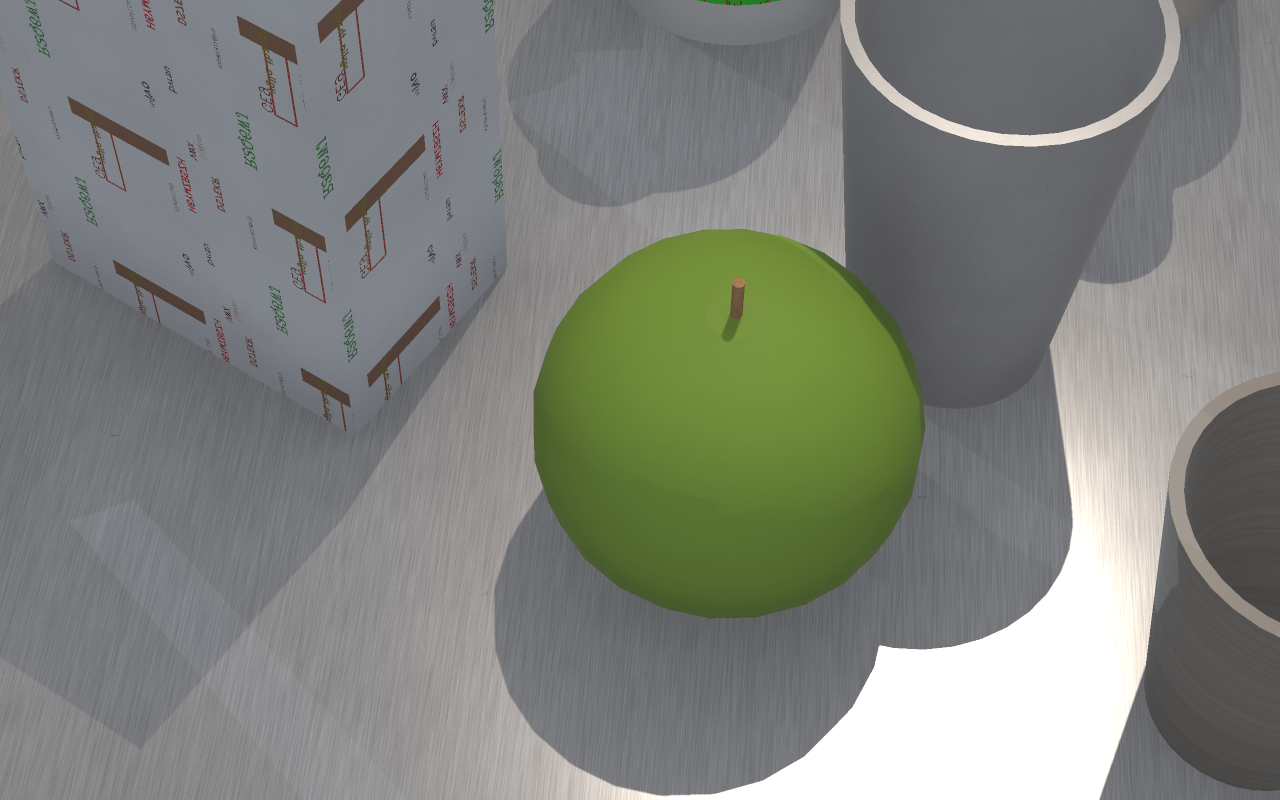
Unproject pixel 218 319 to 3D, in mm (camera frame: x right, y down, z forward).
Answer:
(-99, -19, 536)

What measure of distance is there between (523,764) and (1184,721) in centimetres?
14.0

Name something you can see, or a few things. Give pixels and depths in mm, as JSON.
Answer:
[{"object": "cup", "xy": [981, 199], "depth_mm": 471}]

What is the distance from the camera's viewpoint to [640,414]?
45.8 centimetres

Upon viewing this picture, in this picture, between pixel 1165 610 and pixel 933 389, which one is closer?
pixel 1165 610

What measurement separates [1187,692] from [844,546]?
0.08 m

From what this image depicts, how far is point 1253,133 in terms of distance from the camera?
1.963 feet

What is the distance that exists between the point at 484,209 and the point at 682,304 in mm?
91

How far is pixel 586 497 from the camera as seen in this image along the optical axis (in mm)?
470

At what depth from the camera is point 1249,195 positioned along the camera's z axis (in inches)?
23.07

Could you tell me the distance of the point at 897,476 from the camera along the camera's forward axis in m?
0.47

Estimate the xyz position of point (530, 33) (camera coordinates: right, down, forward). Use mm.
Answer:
(-29, -98, 616)

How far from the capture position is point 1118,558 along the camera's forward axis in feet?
1.72

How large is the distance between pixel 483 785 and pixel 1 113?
0.762 ft

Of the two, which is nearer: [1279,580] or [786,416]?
[786,416]

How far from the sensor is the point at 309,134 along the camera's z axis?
1.485 ft

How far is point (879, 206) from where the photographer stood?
0.49 m

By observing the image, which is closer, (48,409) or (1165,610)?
(1165,610)
